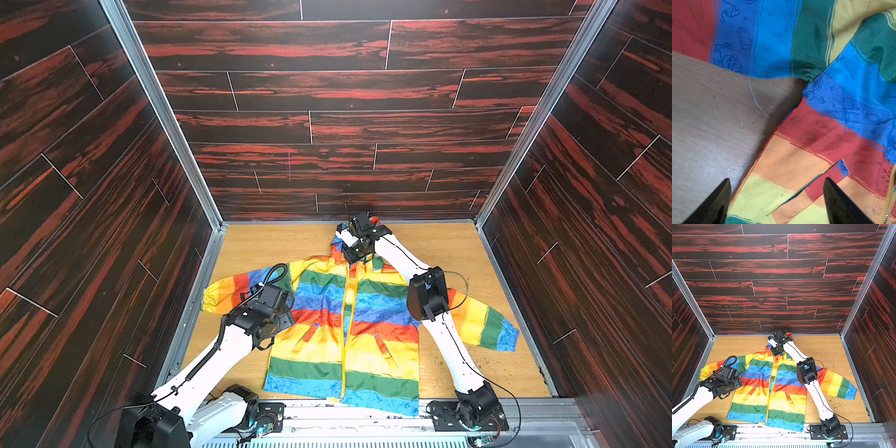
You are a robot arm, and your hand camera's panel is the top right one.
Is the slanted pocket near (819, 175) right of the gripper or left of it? Right, judging by the image.
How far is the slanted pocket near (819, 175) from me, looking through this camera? Looks like 18.7 centimetres.
